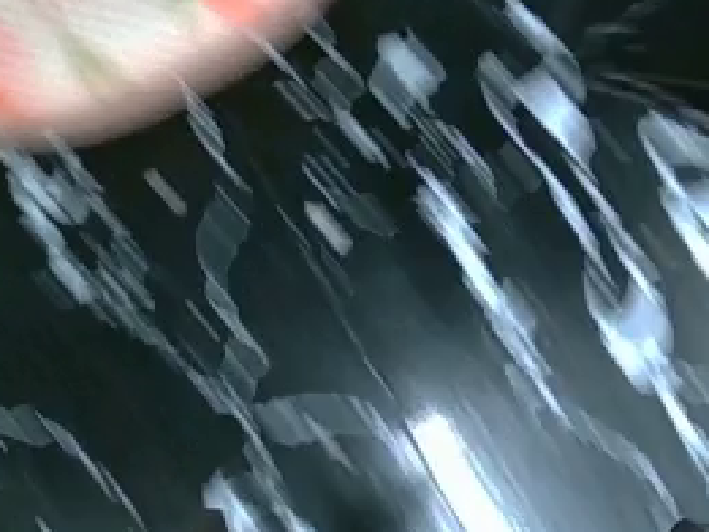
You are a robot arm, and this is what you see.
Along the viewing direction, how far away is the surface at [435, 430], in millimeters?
316 millimeters

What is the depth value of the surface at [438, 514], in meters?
0.311 meters

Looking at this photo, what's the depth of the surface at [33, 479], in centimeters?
31.0 centimeters

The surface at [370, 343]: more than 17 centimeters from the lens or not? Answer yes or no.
yes

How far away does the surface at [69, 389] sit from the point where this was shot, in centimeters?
31.5 centimeters

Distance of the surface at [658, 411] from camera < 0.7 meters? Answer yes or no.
yes

